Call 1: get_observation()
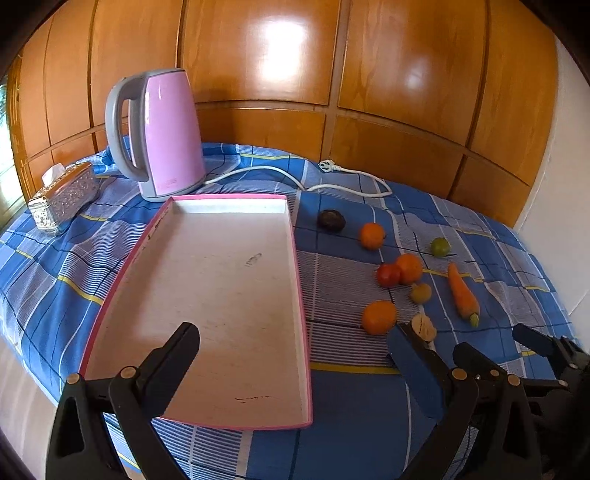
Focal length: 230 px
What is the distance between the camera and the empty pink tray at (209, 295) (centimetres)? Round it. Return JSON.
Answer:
{"value_cm": 22}
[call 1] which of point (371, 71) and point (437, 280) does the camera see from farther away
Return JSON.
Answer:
{"value": "point (371, 71)"}
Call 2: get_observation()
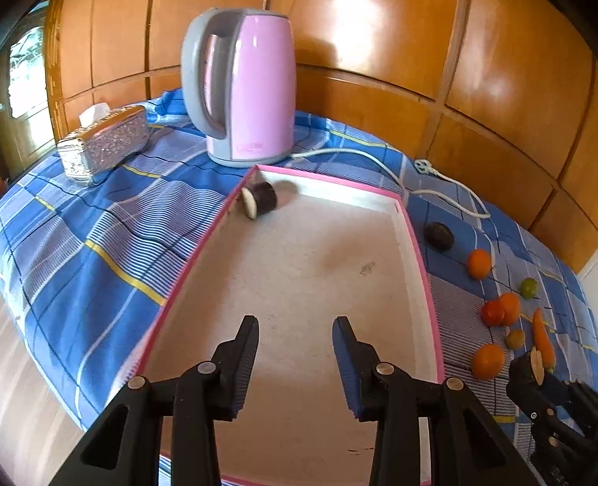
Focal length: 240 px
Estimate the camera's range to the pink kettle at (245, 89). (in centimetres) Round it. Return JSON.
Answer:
{"value_cm": 26}
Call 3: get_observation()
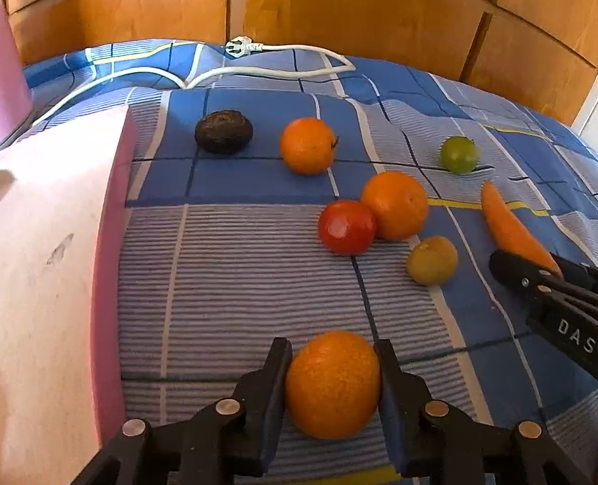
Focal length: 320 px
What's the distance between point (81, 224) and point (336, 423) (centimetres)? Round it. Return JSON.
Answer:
{"value_cm": 17}
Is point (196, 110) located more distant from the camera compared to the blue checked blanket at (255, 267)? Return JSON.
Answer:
{"value": true}
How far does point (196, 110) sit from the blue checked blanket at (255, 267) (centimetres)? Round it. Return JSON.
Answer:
{"value_cm": 16}
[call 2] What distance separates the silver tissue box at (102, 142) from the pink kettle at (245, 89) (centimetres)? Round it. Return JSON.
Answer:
{"value_cm": 26}
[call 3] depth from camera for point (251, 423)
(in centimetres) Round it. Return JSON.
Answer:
{"value_cm": 7}
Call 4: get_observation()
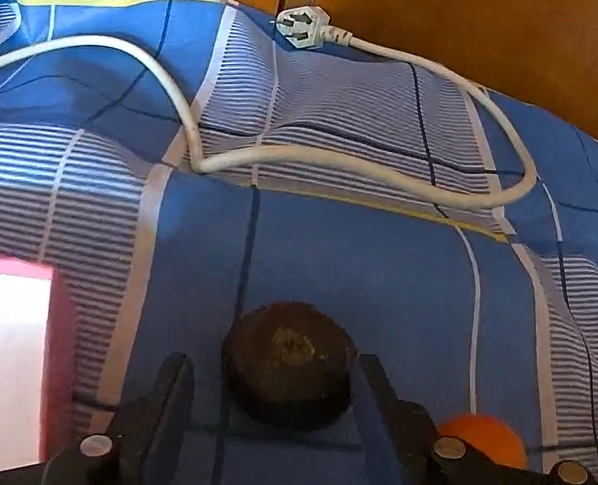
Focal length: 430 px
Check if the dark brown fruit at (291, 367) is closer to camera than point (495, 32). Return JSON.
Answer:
{"value": true}
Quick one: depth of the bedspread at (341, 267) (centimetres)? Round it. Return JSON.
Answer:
{"value_cm": 16}
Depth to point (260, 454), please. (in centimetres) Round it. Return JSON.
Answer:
{"value_cm": 12}
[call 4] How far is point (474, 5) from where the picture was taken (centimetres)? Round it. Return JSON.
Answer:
{"value_cm": 27}
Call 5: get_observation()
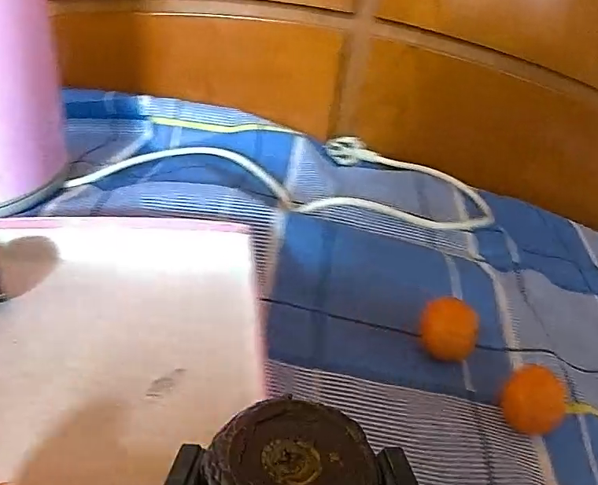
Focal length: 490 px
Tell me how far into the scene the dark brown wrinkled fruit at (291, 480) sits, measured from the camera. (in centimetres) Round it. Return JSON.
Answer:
{"value_cm": 10}
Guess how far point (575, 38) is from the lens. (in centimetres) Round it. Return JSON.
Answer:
{"value_cm": 44}
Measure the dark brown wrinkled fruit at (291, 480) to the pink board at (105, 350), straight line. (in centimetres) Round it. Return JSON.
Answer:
{"value_cm": 17}
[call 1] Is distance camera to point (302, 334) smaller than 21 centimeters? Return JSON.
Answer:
{"value": true}
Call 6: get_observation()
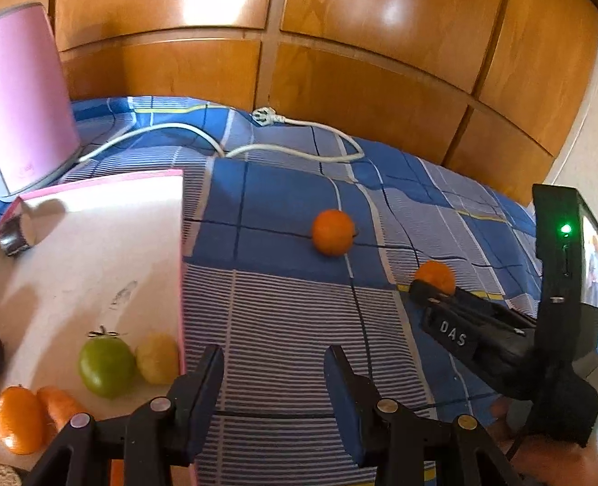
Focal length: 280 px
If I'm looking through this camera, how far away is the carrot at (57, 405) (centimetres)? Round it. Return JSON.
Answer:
{"value_cm": 8}
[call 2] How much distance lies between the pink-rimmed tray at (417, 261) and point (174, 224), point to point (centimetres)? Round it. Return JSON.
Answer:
{"value_cm": 24}
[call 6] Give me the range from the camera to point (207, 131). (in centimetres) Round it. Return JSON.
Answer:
{"value_cm": 37}
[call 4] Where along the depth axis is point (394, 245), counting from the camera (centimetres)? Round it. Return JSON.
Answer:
{"value_cm": 17}
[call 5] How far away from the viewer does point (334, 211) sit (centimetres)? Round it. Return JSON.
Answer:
{"value_cm": 38}
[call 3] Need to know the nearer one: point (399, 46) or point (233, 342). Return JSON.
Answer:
{"value": "point (233, 342)"}
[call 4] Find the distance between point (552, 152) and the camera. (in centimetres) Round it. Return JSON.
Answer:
{"value_cm": 27}
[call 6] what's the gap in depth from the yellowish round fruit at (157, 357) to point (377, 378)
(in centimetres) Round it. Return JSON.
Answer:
{"value_cm": 5}
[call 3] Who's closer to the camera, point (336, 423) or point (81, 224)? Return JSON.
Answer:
{"value": "point (336, 423)"}
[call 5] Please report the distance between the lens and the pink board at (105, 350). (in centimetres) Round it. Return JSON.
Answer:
{"value_cm": 24}
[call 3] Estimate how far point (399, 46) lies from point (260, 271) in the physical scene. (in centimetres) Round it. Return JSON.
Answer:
{"value_cm": 44}
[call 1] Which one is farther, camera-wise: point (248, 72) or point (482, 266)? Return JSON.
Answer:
{"value": "point (248, 72)"}
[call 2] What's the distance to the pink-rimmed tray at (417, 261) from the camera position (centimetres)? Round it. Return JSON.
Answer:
{"value_cm": 20}
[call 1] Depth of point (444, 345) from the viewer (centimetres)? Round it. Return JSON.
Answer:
{"value_cm": 20}
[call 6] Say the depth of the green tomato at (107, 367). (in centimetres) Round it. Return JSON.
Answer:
{"value_cm": 10}
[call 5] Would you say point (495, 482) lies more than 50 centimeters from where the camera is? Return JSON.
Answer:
{"value": false}
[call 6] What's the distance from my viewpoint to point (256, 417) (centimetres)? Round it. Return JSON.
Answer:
{"value_cm": 13}
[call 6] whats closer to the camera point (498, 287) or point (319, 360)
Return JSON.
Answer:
{"value": "point (319, 360)"}
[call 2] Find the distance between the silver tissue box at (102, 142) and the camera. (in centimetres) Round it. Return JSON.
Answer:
{"value_cm": 28}
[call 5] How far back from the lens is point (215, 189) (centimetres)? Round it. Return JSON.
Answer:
{"value_cm": 37}
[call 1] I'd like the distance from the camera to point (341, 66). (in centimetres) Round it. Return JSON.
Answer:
{"value_cm": 36}
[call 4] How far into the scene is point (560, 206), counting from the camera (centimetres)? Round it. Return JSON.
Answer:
{"value_cm": 24}
